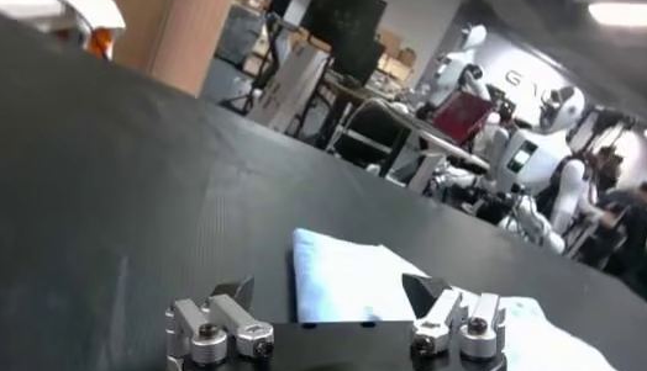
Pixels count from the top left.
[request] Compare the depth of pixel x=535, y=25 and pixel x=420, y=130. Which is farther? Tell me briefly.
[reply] It's pixel x=535, y=25.
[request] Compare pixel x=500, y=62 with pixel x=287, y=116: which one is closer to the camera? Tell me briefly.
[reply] Pixel x=287, y=116 is closer.
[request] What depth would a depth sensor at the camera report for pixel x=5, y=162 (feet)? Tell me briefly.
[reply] Close to 0.8ft.
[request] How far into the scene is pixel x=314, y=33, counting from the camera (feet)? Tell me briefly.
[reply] It's about 7.1ft away.
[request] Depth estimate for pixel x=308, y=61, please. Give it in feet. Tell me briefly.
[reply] 7.9ft from the camera.
